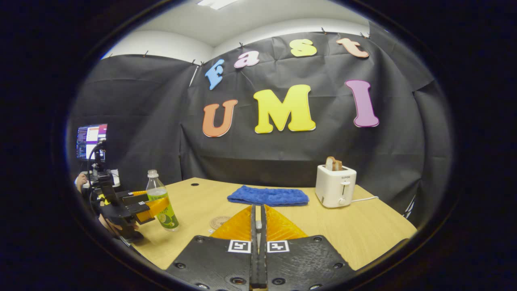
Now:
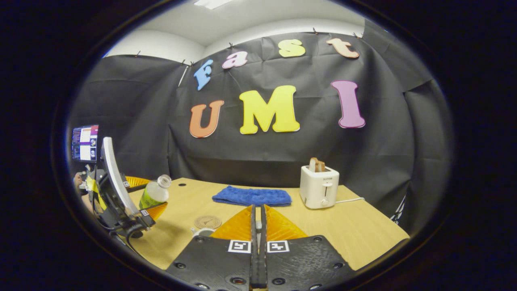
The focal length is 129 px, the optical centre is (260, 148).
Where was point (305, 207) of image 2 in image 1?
[322, 207]
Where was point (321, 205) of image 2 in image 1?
[338, 204]
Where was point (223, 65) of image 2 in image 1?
[235, 65]
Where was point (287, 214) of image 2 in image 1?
[305, 214]
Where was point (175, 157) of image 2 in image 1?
[187, 156]
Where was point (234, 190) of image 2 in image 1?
[249, 190]
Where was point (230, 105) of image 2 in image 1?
[244, 104]
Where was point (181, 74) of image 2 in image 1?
[192, 73]
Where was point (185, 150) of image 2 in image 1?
[198, 149]
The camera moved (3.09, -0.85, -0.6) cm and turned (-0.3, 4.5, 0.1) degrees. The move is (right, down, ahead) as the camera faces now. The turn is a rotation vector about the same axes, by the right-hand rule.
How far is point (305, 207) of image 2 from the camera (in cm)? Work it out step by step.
Match in image 1: (322, 207)
Lens distortion: too large to triangulate
Depth by eye ≈ 44.0 cm
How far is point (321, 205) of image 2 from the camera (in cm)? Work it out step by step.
Match in image 1: (338, 204)
Lens distortion: too large to triangulate
Depth by eye ≈ 39.8 cm
